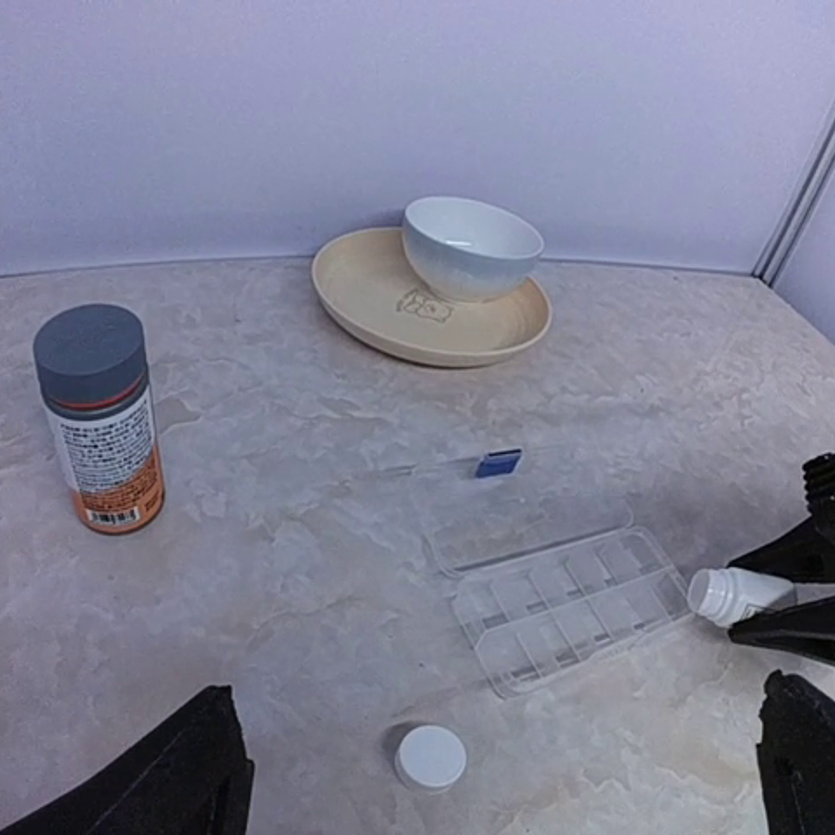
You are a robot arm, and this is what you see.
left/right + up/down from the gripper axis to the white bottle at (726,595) right 12.1cm / down 12.7cm
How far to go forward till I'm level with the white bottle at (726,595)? 16.4cm
